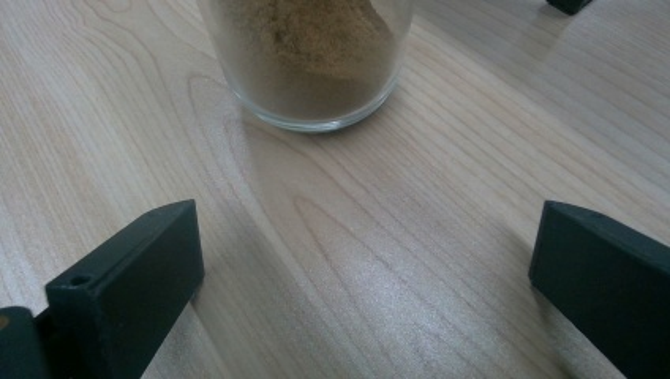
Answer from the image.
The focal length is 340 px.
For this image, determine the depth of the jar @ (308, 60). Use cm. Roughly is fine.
10 cm
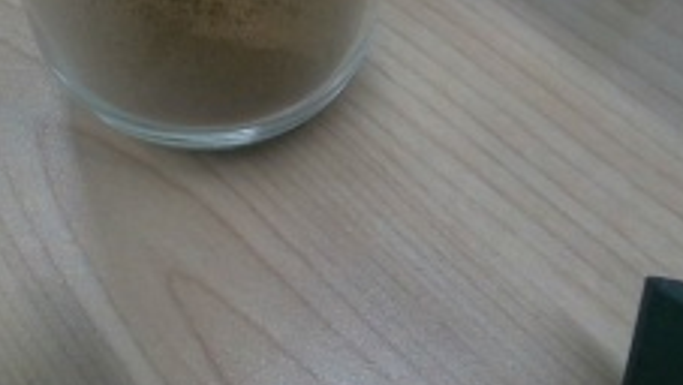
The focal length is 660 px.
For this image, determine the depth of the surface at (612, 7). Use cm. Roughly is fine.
16 cm
